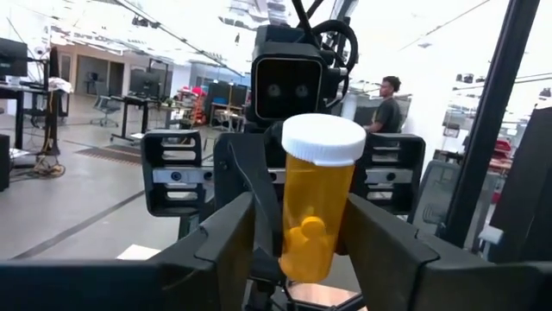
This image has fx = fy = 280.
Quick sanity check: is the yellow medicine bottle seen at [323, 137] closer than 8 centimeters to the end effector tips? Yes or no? Yes.
